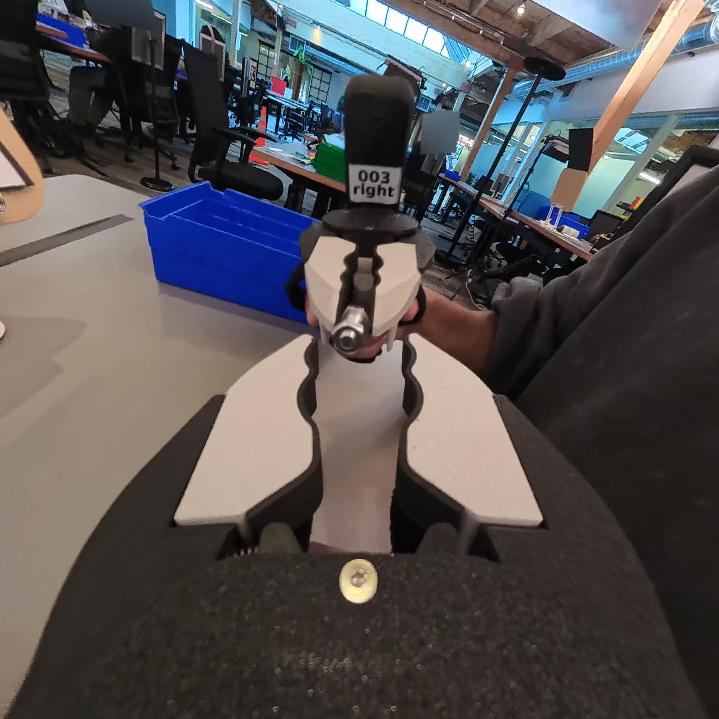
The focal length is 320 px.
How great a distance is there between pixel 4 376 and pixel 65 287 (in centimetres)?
15.7

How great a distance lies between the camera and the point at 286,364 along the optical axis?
0.106 metres

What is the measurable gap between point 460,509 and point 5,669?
0.250m

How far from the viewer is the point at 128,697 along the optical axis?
3.8cm

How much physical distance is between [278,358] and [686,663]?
0.303 meters

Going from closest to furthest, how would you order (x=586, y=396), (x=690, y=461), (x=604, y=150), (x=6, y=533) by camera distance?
1. (x=6, y=533)
2. (x=690, y=461)
3. (x=586, y=396)
4. (x=604, y=150)

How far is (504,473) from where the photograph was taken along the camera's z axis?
2.73 inches

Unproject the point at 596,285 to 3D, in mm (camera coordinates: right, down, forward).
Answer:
(276, -86, 364)

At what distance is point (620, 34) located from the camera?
308.7cm

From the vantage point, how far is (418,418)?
0.276 ft

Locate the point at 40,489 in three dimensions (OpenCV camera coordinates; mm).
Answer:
(-219, 89, 219)

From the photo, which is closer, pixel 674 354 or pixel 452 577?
pixel 452 577

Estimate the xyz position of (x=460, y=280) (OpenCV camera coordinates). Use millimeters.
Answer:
(1140, -893, 3552)

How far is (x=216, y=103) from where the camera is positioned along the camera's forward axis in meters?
1.935

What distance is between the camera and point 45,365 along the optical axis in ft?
0.963

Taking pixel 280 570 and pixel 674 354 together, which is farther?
pixel 674 354

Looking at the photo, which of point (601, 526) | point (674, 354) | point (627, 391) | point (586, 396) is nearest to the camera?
point (601, 526)

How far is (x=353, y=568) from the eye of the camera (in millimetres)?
51

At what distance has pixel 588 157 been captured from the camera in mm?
2004

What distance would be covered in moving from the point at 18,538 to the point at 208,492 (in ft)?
0.775

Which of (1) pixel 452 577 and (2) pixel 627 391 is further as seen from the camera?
(2) pixel 627 391

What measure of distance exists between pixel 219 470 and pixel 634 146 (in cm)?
630.6

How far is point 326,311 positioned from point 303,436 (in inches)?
3.60
